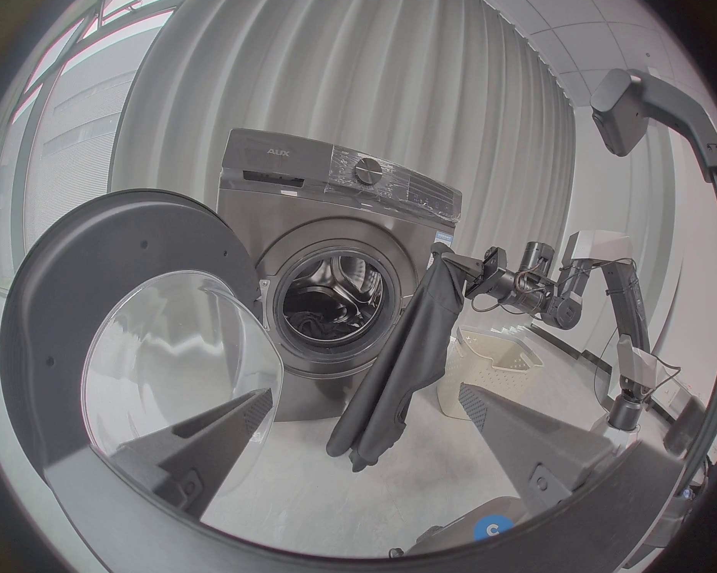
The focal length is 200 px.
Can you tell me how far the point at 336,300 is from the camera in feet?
2.721

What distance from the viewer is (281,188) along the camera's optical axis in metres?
0.354

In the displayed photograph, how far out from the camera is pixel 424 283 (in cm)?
33.9

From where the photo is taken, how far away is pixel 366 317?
31.14 inches

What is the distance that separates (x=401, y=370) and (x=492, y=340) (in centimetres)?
75.4

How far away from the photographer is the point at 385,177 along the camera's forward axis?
40.7 cm

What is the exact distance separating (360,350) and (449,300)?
34.7cm

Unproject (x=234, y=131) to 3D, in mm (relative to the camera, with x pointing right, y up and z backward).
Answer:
(-237, 296, -283)

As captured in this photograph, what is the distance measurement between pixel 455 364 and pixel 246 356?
772mm

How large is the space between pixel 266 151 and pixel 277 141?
0.031 metres

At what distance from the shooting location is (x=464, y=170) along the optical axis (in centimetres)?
93.2

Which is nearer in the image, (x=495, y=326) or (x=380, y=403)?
(x=380, y=403)

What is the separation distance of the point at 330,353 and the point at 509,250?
1.499 meters

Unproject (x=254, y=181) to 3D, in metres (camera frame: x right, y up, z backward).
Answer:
(-0.200, 0.202, -0.332)

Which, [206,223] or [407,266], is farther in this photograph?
[407,266]

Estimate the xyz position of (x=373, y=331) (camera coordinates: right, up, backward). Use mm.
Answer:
(45, -135, -591)

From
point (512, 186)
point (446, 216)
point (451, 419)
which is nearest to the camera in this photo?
point (446, 216)

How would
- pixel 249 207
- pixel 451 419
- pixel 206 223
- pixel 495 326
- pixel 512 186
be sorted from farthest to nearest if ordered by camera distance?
1. pixel 495 326
2. pixel 512 186
3. pixel 451 419
4. pixel 249 207
5. pixel 206 223

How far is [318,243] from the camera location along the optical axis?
0.427 meters

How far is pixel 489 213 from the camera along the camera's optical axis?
1.076m

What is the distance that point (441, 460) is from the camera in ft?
1.742

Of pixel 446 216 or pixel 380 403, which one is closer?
pixel 380 403

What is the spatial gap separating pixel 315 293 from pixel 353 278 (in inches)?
6.59
